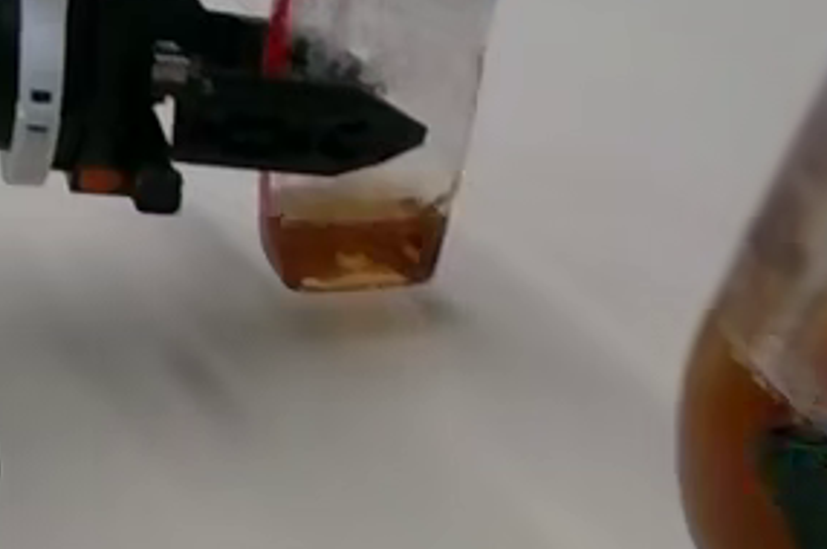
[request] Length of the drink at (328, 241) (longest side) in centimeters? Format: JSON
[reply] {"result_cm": 6.1}
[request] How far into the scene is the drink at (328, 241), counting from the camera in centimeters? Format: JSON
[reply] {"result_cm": 37.3}
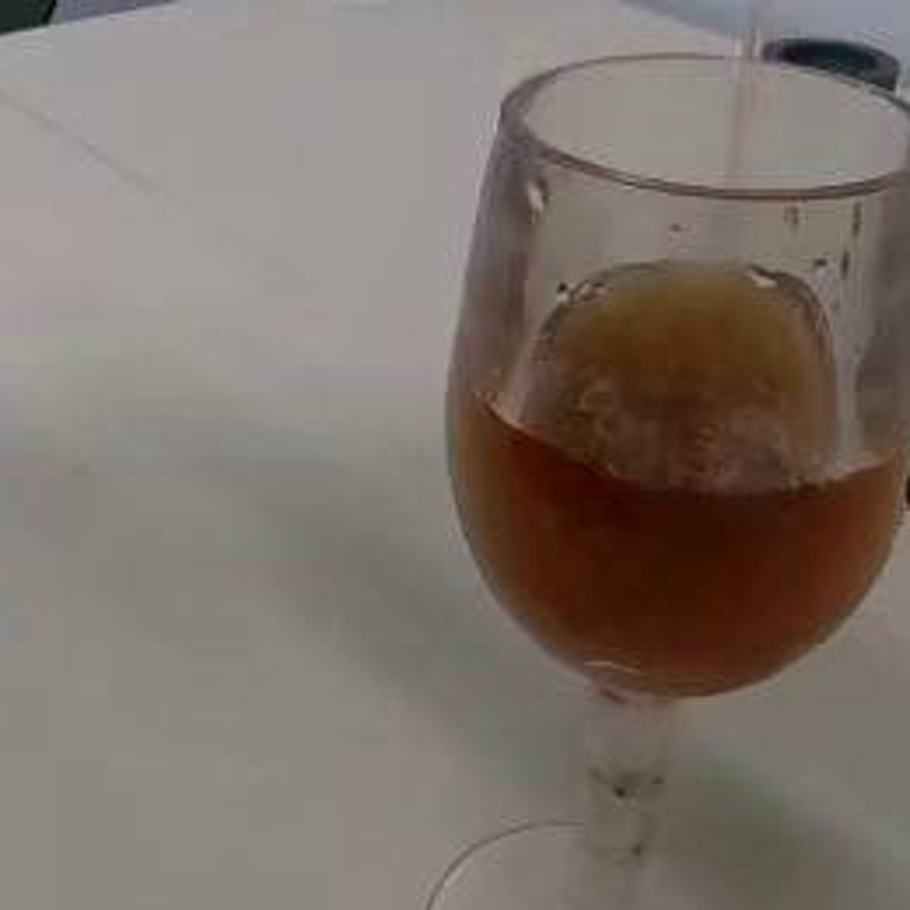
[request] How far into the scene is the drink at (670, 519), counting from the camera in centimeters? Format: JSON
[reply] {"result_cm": 18.5}
